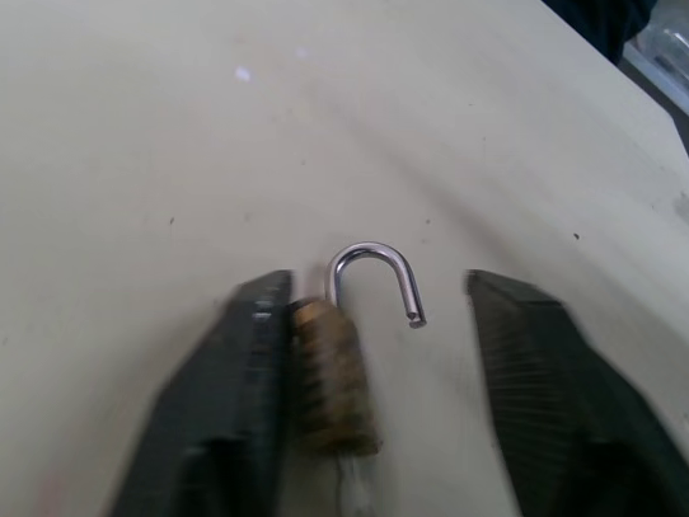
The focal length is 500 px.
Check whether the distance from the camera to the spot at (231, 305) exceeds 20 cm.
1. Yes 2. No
2. No

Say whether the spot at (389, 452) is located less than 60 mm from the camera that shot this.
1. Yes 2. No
2. No

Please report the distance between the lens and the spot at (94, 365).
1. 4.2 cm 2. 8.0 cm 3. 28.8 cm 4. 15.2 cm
2. 8.0 cm

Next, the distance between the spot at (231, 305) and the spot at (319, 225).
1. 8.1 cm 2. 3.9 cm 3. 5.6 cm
2. 3.9 cm

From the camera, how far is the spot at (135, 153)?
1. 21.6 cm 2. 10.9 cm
2. 10.9 cm

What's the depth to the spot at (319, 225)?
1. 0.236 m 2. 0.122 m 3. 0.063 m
2. 0.122 m

